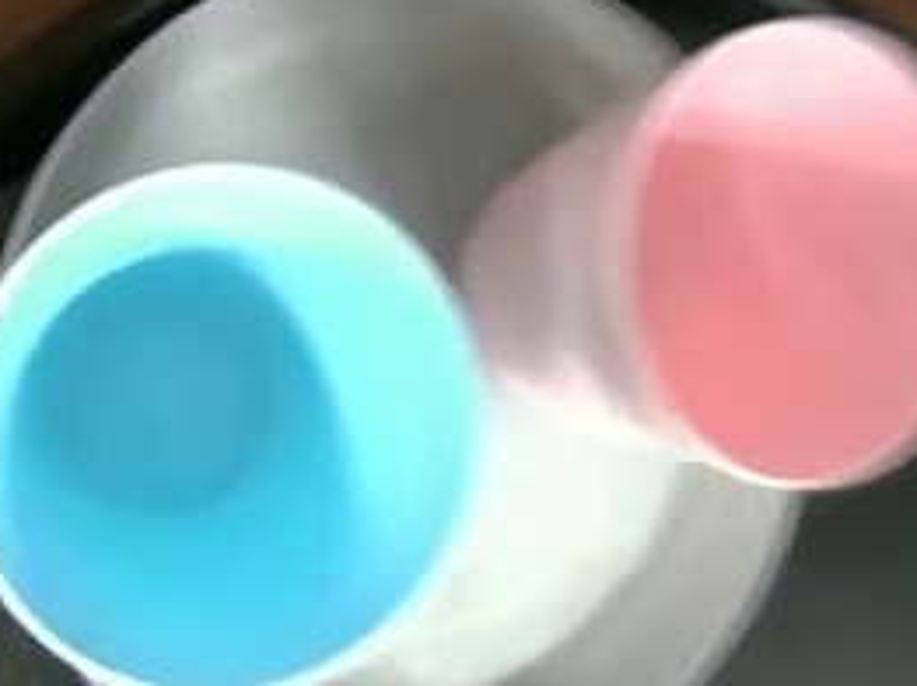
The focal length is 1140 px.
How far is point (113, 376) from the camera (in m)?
0.22
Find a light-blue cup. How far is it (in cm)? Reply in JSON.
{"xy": [218, 439], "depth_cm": 22.0}
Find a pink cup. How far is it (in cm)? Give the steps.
Pixel: (761, 246)
Opposite edges: (638, 100), (884, 470)
Apparent span = √((884 - 638)² + (470 - 100)²) = 444 px
Actual span ≈ 7.6 cm
Distance = focal length · actual span / apparent span = 1140 · 7.6 / 444 = 19.5 cm
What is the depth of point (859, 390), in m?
0.20
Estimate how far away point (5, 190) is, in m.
0.23
